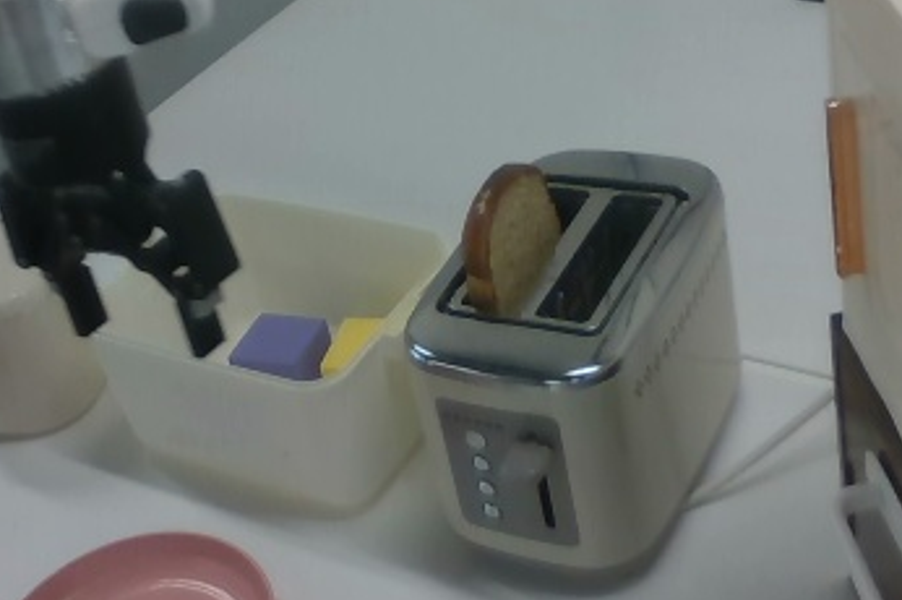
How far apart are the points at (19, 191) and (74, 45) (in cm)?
13.6
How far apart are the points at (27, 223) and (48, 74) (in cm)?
14.1
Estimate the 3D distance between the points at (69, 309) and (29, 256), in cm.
3.6
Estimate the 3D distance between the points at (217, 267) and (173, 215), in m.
0.04
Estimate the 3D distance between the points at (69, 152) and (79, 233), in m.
0.07
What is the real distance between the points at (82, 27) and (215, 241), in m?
0.13
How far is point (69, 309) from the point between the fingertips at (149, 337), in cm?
5.0
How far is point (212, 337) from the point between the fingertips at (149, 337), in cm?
5.8
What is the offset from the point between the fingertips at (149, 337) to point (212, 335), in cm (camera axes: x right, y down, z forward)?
3.8, -0.4, -4.4
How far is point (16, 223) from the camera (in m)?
0.87
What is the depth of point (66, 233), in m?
0.84
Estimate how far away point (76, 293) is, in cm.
88.6
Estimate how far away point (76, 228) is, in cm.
83.8
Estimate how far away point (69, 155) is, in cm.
78.1
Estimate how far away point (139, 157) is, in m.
0.80
